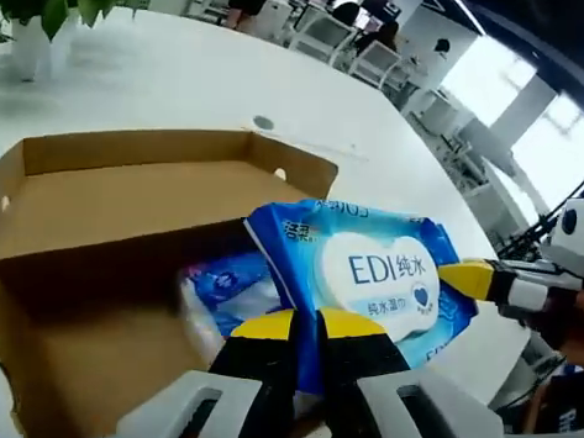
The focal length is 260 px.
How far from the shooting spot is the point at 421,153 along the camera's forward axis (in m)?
0.790

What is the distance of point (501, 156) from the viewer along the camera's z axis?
343.1 centimetres

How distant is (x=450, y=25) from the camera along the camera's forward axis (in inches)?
158.63

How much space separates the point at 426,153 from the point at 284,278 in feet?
2.896

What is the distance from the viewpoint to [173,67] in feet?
1.422

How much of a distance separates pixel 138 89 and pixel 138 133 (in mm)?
190

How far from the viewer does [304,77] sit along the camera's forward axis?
0.706 meters

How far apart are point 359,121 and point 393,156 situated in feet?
0.453

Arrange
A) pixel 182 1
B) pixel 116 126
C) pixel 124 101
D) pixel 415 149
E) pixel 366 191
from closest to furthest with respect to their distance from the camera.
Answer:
pixel 116 126 → pixel 124 101 → pixel 366 191 → pixel 415 149 → pixel 182 1

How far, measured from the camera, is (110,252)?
143 millimetres

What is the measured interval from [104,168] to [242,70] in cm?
45.3

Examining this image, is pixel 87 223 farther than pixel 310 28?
No

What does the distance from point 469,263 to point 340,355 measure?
152mm

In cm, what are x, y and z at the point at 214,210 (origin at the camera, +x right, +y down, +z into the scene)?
(-6.0, -0.6, 19.4)

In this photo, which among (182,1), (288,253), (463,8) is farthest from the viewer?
(463,8)

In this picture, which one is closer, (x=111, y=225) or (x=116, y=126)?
(x=111, y=225)

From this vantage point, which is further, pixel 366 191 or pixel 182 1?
pixel 182 1

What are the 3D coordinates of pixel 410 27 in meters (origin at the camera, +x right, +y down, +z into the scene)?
(3.014, -4.897, 4.877)

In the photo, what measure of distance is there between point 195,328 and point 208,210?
0.305 ft

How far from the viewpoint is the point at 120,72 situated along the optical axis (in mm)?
352

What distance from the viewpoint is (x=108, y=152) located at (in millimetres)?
228

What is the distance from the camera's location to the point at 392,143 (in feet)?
2.286

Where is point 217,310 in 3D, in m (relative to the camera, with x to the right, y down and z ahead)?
(-0.055, 0.068, 0.181)
